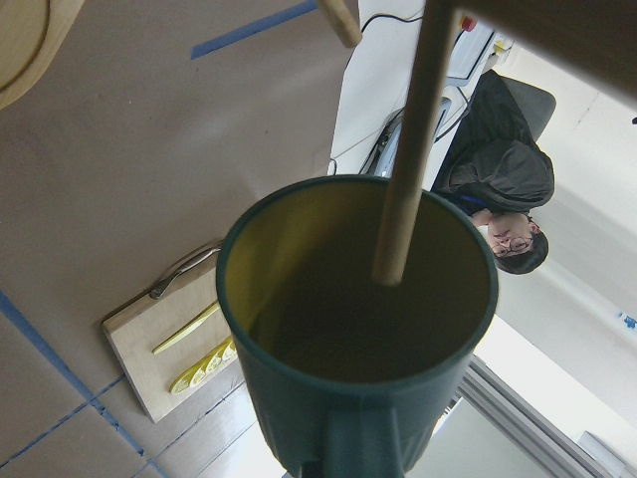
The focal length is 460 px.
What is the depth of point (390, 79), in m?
0.835
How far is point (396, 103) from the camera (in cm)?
91.5
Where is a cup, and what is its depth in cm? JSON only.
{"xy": [354, 362], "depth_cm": 20.1}
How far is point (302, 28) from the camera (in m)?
0.424
